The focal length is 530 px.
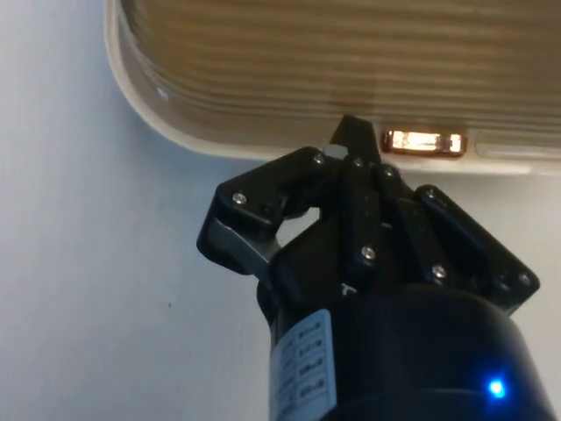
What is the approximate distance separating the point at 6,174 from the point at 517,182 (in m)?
0.428

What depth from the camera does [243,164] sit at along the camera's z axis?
45.1cm

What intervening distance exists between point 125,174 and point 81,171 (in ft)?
0.120

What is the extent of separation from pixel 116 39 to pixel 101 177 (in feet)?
0.587

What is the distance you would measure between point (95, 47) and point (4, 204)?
0.154 metres

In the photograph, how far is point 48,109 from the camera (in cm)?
44.4

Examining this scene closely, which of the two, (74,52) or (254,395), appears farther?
(254,395)

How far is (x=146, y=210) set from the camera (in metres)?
0.459

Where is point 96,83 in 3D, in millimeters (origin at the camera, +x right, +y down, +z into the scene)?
(-152, -112, 440)

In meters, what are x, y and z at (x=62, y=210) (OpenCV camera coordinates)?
(-0.188, -0.008, 0.459)

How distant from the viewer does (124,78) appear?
0.302 metres

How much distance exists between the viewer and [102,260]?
0.467 meters

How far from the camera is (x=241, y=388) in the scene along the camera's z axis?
0.484 m

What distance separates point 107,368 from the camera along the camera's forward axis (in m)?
0.484

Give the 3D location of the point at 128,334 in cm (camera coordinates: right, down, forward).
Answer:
(-13.7, 10.2, 47.8)

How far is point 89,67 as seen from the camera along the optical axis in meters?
0.438

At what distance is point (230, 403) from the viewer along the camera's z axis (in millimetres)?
487

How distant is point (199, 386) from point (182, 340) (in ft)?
0.149

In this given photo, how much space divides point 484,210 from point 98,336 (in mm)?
353
